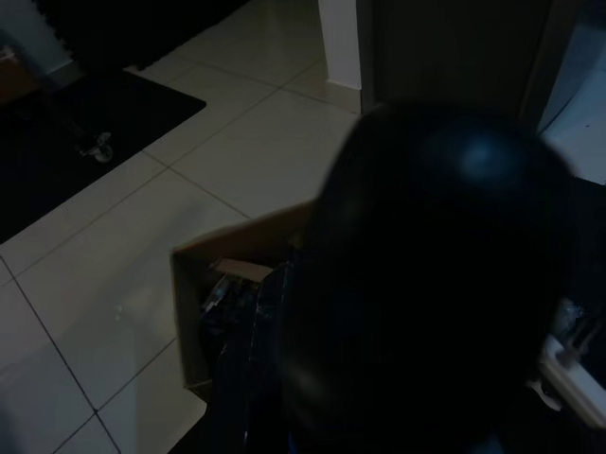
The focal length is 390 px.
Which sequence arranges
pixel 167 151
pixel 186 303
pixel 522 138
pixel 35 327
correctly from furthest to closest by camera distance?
pixel 167 151
pixel 35 327
pixel 186 303
pixel 522 138

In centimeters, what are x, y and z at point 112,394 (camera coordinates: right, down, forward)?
(-35.8, 31.4, 70.0)

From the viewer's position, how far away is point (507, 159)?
0.162 ft

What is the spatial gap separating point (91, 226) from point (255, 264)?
56.2 centimetres

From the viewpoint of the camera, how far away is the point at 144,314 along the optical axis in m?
0.794

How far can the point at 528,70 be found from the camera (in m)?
0.834

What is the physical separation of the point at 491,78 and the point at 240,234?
0.690 m

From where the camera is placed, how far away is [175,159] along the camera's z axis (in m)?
1.136

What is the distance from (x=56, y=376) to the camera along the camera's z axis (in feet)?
2.440

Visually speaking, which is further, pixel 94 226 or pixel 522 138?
pixel 94 226

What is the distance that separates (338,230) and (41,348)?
0.938 m

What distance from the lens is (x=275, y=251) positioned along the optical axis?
0.726 m

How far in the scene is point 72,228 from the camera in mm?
995

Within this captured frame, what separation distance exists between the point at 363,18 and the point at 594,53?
600 mm

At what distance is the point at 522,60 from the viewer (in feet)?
2.721

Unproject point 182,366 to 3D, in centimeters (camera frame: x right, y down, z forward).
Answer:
(-17.7, 20.2, 54.6)

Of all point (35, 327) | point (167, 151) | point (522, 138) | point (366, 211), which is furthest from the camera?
point (167, 151)

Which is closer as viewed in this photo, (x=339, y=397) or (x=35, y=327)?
(x=339, y=397)

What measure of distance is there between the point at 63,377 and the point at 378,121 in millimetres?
892

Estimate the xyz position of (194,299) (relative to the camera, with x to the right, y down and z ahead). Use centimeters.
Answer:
(-20.0, 13.3, 68.9)

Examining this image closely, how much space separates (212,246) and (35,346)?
0.467 meters

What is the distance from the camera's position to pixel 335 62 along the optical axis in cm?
108.9

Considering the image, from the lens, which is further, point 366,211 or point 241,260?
point 241,260
